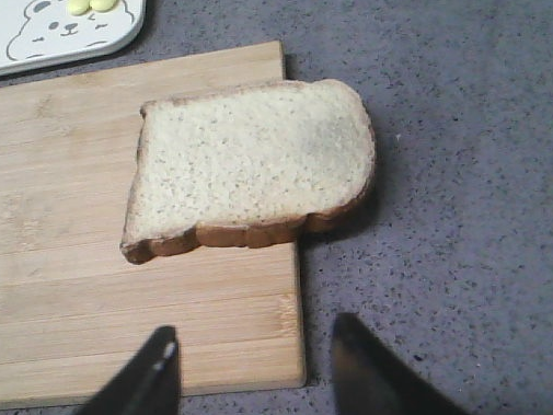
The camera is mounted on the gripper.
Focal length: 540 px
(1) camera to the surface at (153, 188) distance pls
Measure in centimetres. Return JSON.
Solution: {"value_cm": 29.8}
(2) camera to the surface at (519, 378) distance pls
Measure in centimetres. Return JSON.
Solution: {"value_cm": 24.2}
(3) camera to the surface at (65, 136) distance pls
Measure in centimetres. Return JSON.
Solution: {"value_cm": 35.9}
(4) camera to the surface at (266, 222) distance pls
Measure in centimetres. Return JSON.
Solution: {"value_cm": 27.3}
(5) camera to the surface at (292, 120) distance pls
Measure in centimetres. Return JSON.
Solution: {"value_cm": 30.9}
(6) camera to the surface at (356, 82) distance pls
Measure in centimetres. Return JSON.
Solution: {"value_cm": 36.4}
